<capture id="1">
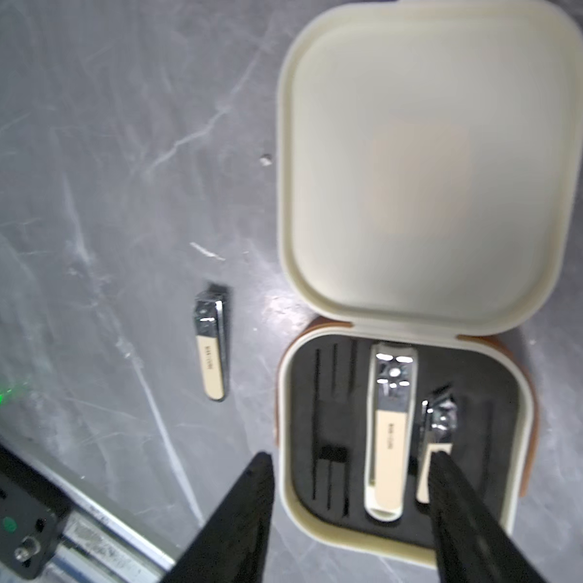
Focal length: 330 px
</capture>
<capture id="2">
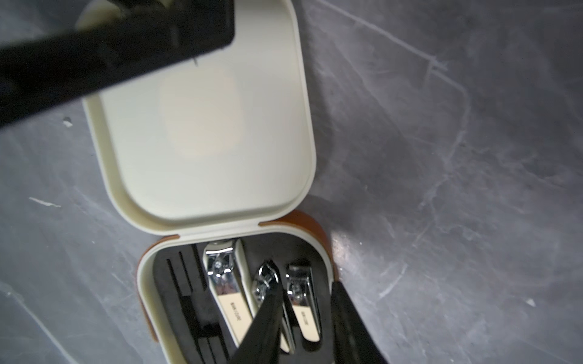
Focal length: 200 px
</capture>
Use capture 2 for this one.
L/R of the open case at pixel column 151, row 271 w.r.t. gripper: left
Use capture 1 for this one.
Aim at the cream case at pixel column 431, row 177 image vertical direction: up
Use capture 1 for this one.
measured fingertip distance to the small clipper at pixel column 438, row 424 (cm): 7
